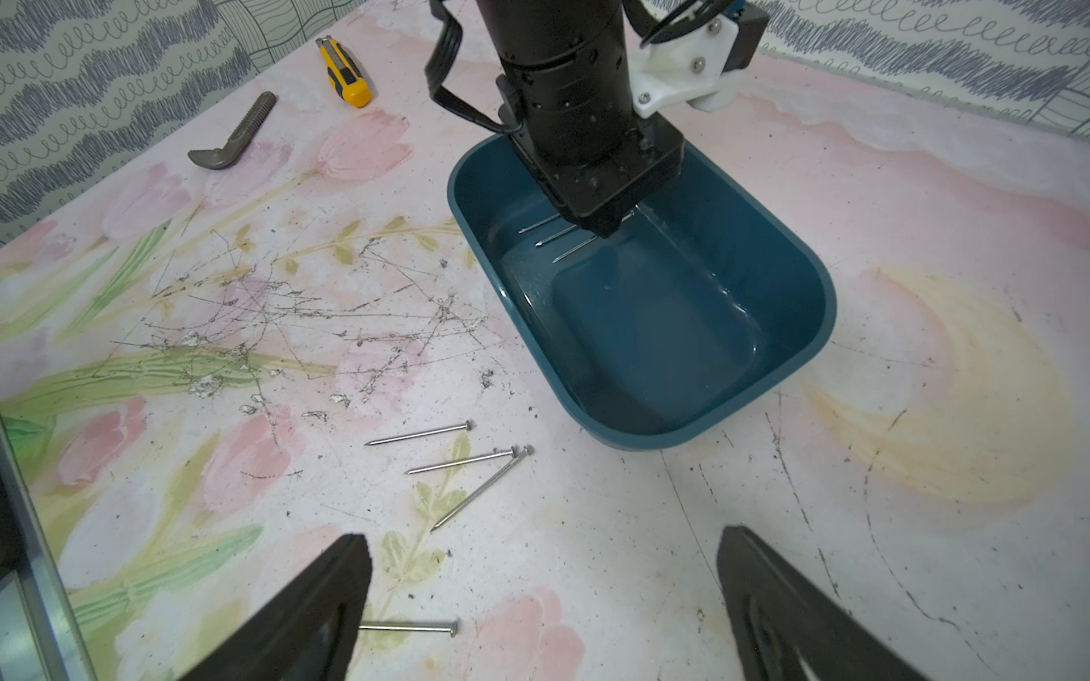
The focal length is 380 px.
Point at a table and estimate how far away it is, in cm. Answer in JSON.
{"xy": [678, 530], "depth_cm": 22.2}
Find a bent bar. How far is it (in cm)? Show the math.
Pixel: (232, 138)
Edge pixels: (200, 166), (271, 110)
Apparent span = √((271 − 200)² + (166 − 110)²) = 90 px
Actual span ≈ 10.3 cm
Depth = focal length × actual span ÷ apparent span = 380 × 10.3 ÷ 90 = 43.5 cm
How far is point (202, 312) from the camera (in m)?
0.340
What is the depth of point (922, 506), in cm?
21.3
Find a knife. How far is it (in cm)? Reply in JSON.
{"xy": [344, 73], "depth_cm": 45.3}
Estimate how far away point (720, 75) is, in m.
0.222
